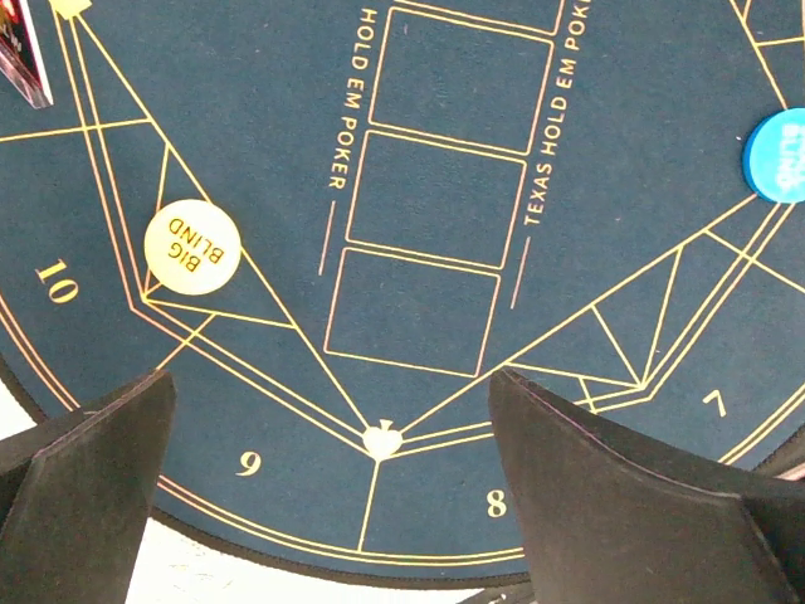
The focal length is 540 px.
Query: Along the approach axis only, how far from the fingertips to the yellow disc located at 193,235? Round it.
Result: Approximately 0.13 m
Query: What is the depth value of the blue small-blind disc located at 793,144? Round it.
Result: Approximately 0.29 m
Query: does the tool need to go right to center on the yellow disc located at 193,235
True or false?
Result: False
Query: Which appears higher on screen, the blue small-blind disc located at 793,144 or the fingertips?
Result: The blue small-blind disc located at 793,144
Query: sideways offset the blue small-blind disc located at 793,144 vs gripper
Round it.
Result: 0.25 m right
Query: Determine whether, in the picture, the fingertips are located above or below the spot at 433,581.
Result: Above
